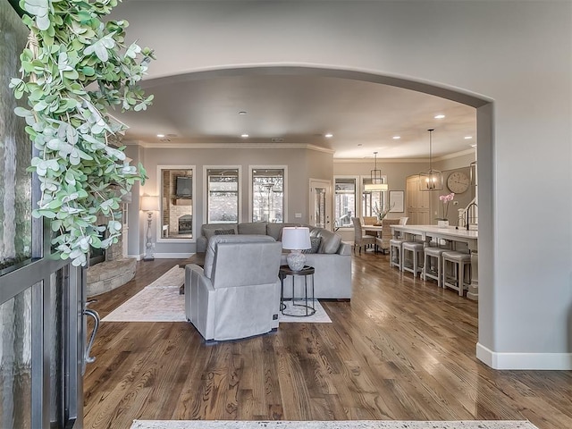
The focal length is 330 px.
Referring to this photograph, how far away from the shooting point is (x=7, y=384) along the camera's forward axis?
33.6 inches

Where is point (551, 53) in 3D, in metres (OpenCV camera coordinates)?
(2.14, -1.30, 2.67)

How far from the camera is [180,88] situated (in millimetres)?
4508

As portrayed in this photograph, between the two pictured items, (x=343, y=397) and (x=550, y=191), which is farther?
(x=550, y=191)

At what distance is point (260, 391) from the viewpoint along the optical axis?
2293mm

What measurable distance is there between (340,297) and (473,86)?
3.00 metres

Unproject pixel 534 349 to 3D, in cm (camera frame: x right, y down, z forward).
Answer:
(198, 108, 264)

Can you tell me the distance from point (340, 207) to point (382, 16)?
865 centimetres

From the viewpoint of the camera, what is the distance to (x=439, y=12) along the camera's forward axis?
8.76 ft

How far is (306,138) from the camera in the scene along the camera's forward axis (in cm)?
779

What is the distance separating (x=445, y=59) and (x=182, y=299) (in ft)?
13.4

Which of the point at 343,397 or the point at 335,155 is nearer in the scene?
the point at 343,397

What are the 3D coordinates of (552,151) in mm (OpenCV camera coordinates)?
(2140, -506, 2654)

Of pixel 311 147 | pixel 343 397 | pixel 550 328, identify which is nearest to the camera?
pixel 343 397

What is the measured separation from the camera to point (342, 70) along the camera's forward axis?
2.65m

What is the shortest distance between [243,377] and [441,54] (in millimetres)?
2974

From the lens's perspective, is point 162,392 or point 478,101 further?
point 478,101

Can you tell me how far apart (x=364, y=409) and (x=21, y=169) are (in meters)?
2.18

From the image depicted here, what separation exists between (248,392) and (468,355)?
1.97m

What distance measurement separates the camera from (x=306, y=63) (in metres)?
2.59

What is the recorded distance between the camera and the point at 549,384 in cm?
240

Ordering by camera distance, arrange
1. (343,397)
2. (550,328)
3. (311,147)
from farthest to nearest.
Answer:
(311,147) → (550,328) → (343,397)

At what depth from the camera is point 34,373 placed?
0.93 meters
